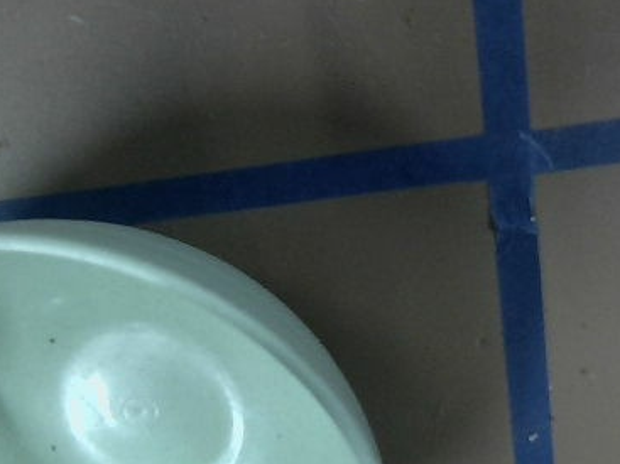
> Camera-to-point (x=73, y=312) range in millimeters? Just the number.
190
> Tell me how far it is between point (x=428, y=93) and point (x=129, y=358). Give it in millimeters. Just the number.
96
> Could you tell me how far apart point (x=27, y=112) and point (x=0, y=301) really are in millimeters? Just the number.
45
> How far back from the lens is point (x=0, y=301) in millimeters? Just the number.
187
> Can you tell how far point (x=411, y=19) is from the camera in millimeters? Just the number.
166
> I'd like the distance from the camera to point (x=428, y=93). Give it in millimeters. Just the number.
170
